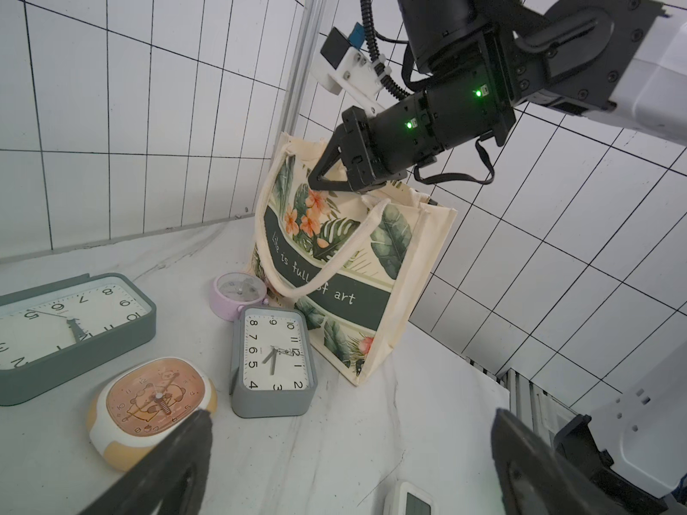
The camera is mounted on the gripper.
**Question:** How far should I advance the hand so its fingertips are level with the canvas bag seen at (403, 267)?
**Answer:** Around 257 mm.

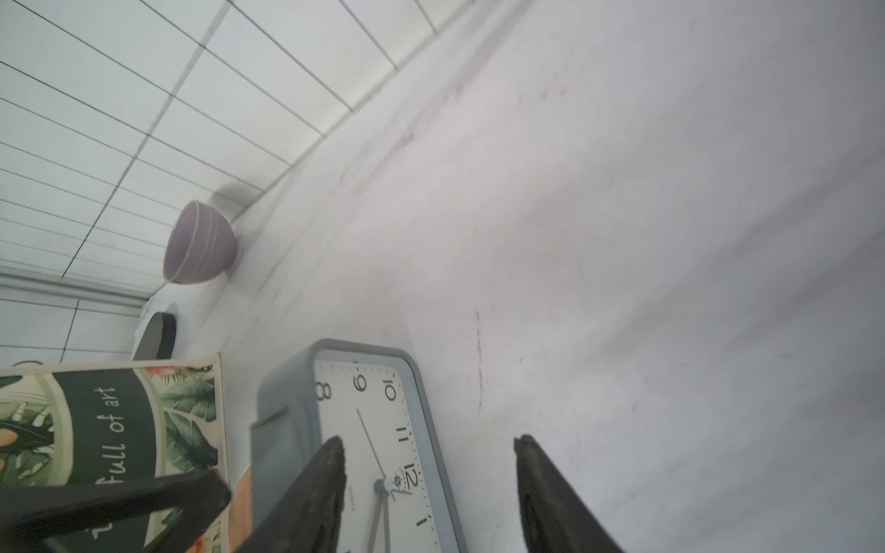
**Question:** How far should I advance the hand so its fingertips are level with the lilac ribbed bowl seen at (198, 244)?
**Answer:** Around 315 mm.

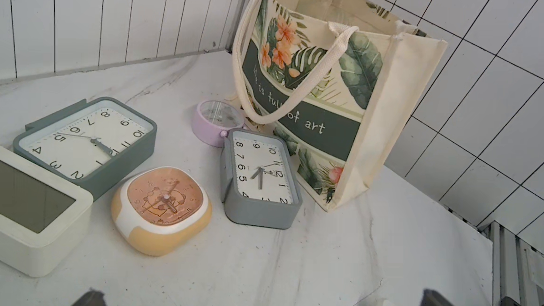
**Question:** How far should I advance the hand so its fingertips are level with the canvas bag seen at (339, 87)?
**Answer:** Around 338 mm.

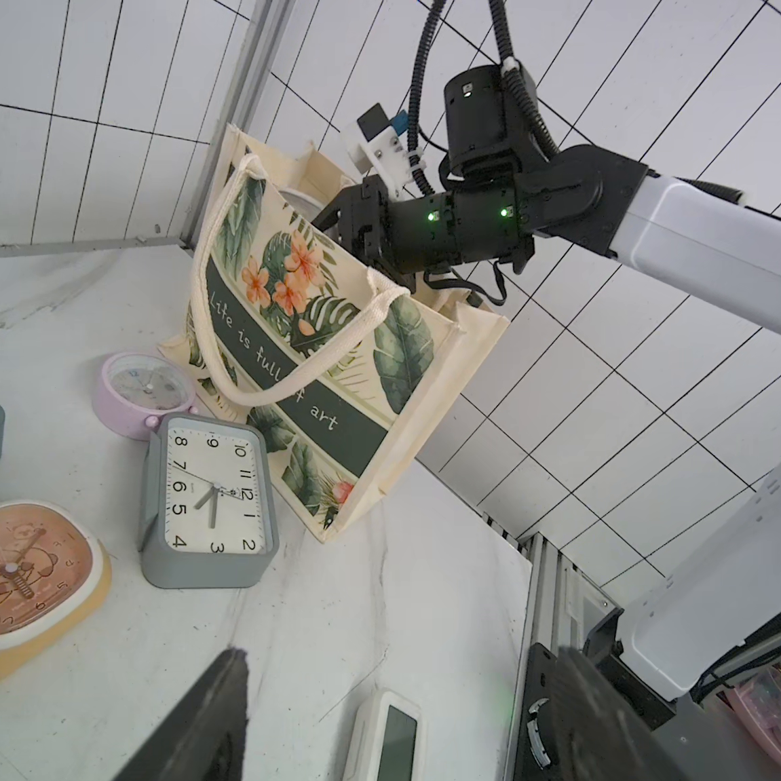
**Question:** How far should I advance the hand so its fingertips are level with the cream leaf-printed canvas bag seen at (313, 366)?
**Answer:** Around 288 mm.

